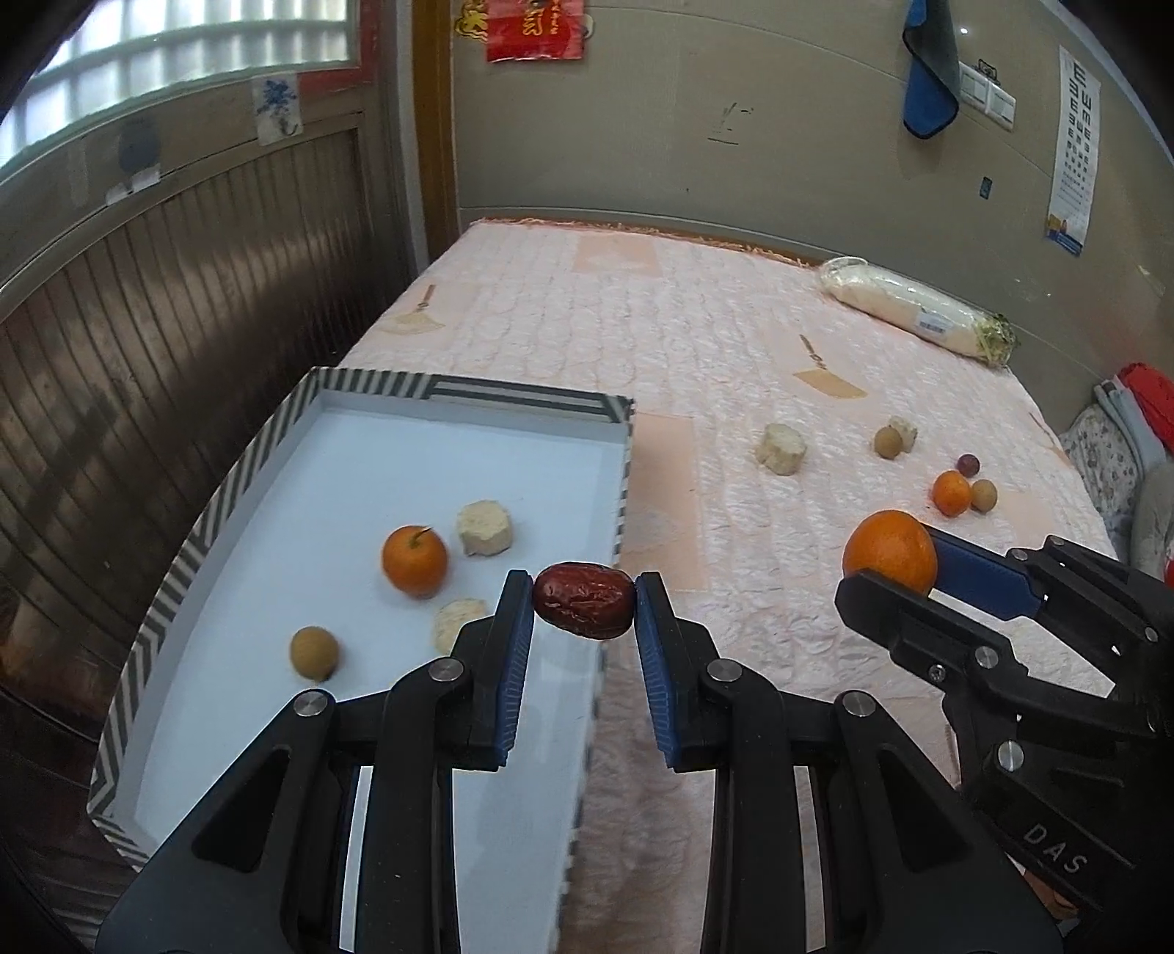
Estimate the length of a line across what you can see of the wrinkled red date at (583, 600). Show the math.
Real size ≈ 1.9 cm
Opposite edges: (576, 635), (591, 563)
Apparent size = √((591 - 576)² + (635 - 563)²) = 74 px
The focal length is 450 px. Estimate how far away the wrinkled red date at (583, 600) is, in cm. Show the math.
Depth = focal length · real size / apparent size = 450 · 1.9 / 74 = 11.6 cm
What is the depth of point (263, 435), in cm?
22.8
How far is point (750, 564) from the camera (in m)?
0.229
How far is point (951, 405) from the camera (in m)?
0.360
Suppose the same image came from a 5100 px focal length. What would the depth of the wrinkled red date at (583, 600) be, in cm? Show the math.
Depth = focal length · real size / apparent size = 5100 · 1.9 / 74 = 130.9 cm
